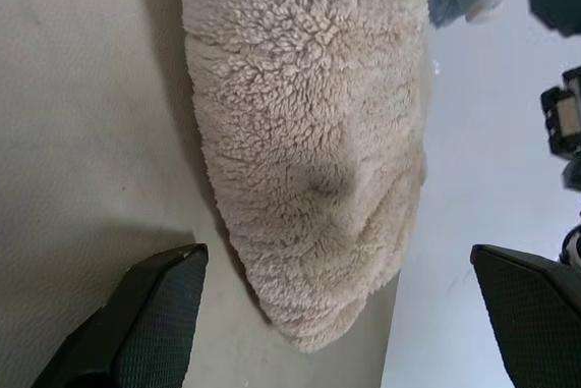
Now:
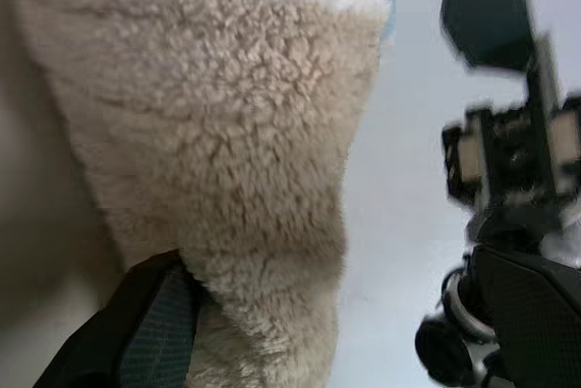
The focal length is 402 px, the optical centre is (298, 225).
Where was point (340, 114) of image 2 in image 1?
moved
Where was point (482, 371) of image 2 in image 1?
out of view
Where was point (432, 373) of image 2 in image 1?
hidden
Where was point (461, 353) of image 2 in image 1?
out of view
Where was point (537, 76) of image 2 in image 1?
out of view
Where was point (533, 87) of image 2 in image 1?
out of view
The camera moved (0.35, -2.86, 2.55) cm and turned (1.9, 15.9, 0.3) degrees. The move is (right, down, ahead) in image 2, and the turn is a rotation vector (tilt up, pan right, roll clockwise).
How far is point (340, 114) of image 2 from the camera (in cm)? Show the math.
Same point in image 1: it moved, so can't triangulate
Estimated depth ≈ 8.2 cm
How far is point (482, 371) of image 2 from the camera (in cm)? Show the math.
Same point in image 1: out of view, so can't triangulate
Estimated depth ≈ 32.8 cm
